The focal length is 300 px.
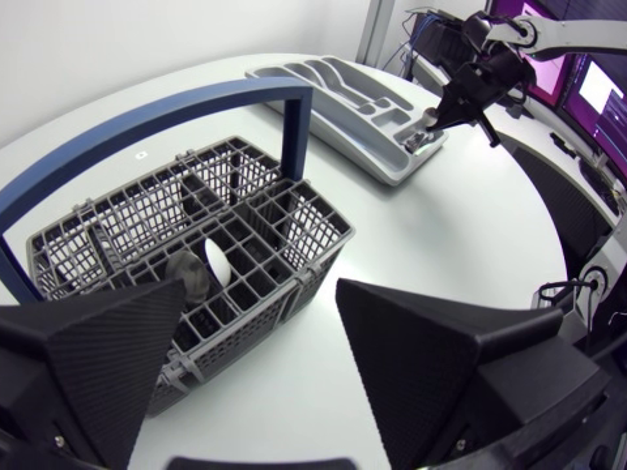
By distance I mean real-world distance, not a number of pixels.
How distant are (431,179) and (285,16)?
2.245ft

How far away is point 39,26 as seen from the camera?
25.1cm

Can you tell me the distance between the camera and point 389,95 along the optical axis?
61.7 centimetres

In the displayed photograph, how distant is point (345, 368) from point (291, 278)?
14.7cm

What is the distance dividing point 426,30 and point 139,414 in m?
1.462

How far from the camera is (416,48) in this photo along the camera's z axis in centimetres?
112.8

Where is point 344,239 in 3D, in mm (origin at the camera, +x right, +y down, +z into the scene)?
(23, 3, 217)

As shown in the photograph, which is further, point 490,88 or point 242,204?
point 490,88

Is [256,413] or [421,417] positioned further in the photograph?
[256,413]

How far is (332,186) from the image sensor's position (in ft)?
1.406

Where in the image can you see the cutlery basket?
[182,223]

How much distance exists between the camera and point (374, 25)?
0.748 metres

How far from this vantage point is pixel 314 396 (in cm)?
25.2

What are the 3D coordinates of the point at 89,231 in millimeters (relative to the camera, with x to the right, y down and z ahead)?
(-160, 0, 169)

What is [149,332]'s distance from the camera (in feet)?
0.255

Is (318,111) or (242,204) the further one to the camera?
(318,111)

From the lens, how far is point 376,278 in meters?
0.349

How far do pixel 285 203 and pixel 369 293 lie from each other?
157 mm
